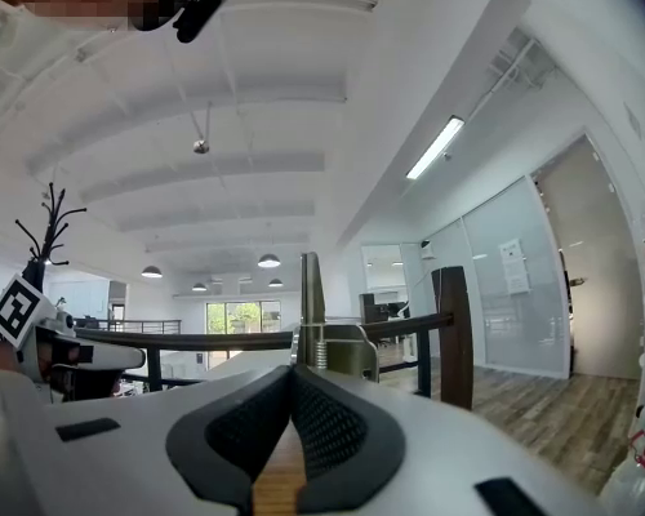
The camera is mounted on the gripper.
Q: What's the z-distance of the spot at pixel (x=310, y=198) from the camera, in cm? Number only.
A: 455.1
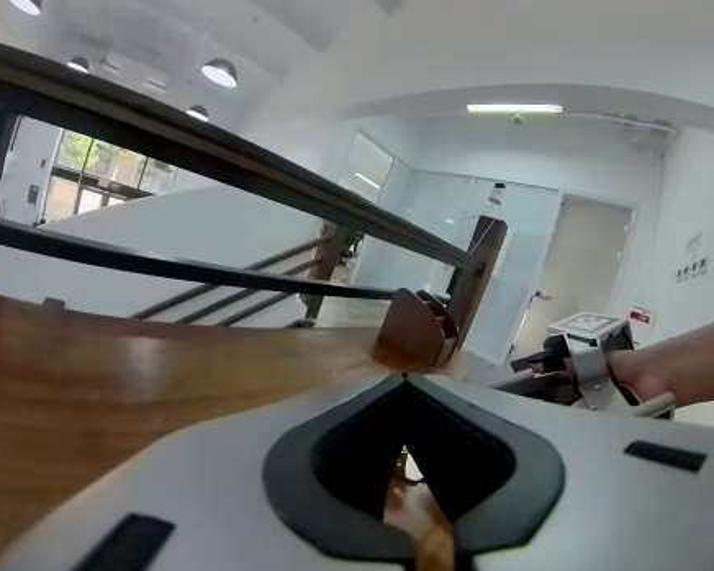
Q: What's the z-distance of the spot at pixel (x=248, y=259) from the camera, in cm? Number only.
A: 201.0
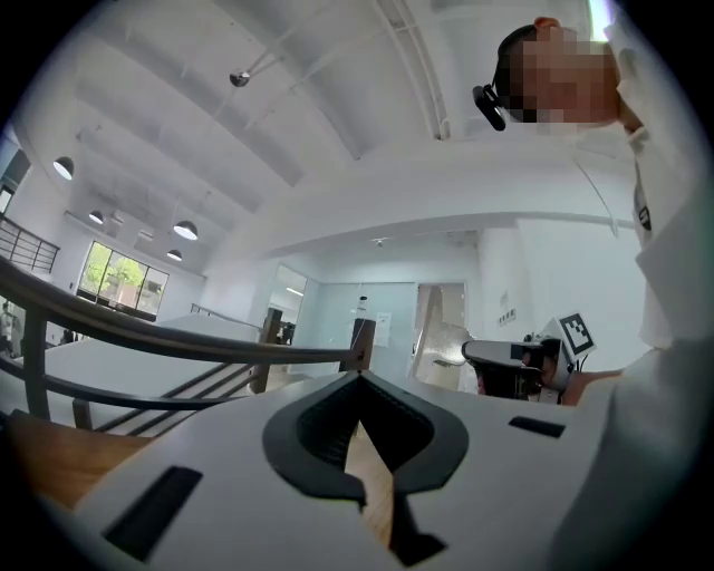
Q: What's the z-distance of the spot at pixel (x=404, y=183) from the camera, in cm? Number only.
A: 160.5
